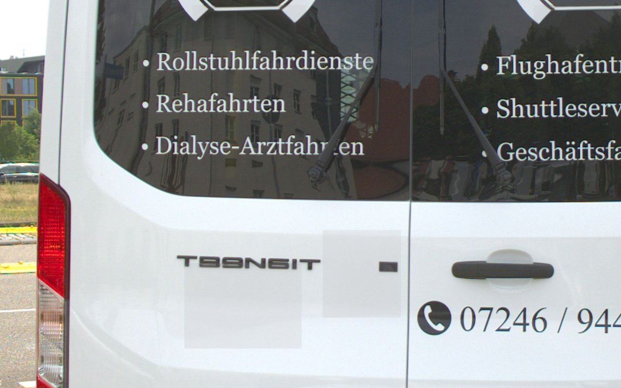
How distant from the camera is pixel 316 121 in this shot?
383cm

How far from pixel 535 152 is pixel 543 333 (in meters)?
0.43

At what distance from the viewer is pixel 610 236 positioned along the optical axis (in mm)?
3800

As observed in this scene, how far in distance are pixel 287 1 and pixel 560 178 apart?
776 mm

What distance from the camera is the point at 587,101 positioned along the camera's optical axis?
381 cm

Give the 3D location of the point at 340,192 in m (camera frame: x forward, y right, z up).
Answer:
(3.87, 0.07, 0.00)

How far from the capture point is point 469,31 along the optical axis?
381cm

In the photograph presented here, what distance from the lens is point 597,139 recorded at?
3.79m

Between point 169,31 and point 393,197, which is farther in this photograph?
point 169,31

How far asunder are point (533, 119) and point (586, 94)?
0.44 feet

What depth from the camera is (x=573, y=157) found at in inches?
148

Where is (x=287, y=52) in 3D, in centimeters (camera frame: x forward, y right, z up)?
(392, -6, 34)

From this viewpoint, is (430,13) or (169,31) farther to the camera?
(169,31)

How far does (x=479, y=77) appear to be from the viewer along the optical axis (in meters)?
3.86

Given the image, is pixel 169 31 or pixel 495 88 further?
pixel 169 31

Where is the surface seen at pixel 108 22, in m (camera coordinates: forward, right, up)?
(4.01, -0.50, 0.42)

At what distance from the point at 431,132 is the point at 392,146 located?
10 centimetres

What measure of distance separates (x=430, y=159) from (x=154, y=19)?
76 centimetres

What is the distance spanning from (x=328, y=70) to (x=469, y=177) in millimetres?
421

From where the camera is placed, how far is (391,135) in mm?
3871

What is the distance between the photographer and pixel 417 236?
3.85 meters
